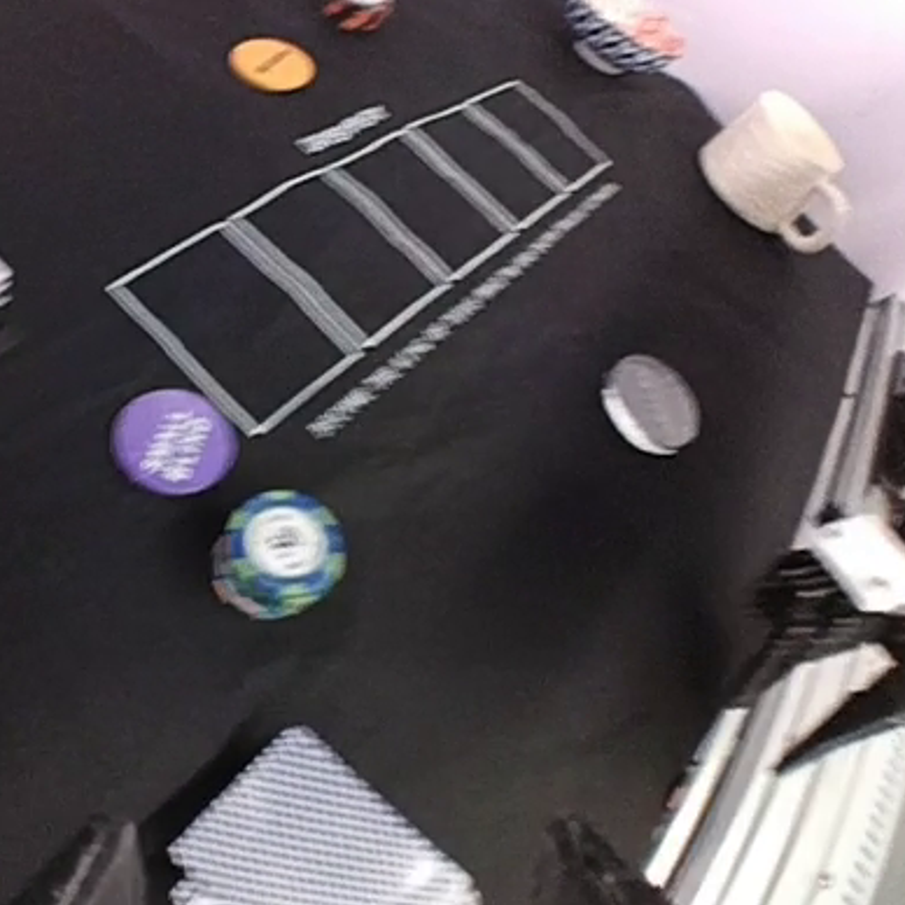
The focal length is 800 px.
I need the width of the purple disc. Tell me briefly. 4.8 centimetres wide.
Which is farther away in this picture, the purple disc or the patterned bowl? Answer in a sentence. The patterned bowl is further.
